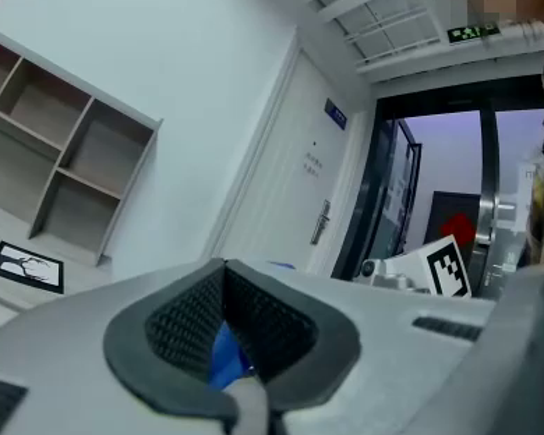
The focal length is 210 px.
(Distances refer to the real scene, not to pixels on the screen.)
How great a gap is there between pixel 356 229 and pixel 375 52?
1637 mm

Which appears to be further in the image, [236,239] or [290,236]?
[290,236]

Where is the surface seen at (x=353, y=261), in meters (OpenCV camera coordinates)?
(0.717, 0.398, 1.912)

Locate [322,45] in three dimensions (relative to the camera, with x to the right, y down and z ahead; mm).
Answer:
(463, -1276, 1289)

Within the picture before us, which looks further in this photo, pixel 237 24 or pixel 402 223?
pixel 402 223

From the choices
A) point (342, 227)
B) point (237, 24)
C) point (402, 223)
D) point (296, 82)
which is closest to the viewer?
point (237, 24)

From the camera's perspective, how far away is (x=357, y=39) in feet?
4.788

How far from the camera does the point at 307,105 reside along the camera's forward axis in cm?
132.1

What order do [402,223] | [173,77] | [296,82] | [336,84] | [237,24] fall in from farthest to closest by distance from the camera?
[402,223], [336,84], [296,82], [237,24], [173,77]

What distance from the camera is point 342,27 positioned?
1404 mm

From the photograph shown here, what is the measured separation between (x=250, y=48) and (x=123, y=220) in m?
1.105

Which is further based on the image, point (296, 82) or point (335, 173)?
point (335, 173)

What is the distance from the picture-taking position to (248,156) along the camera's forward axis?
3.426 ft

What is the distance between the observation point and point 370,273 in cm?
22.7

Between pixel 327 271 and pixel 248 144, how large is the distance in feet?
4.193

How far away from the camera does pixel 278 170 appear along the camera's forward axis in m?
1.264

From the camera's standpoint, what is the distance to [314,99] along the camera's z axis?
1.354 m

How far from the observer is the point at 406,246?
2383mm

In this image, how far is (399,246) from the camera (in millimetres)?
2317

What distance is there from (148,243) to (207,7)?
1226 mm

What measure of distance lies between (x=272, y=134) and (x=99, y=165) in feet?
3.044

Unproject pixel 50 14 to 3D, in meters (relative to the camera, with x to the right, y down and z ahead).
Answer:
(-0.850, -0.759, 0.277)

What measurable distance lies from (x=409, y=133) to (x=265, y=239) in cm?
212.1
